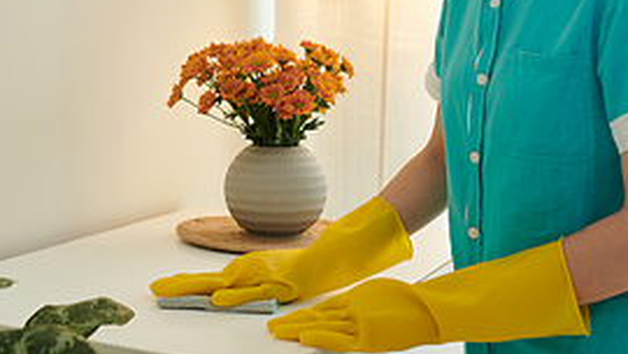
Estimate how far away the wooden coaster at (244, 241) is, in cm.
136.2
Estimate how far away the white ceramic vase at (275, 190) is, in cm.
133.3
